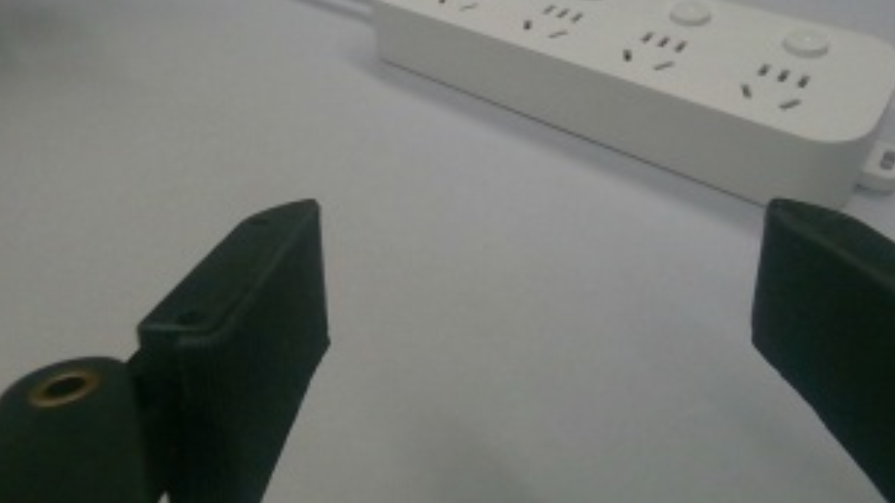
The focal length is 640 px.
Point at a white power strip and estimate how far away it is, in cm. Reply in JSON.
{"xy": [741, 92], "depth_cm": 19.9}
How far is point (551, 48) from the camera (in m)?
0.226
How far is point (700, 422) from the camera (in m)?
0.156
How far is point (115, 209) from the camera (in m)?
0.226
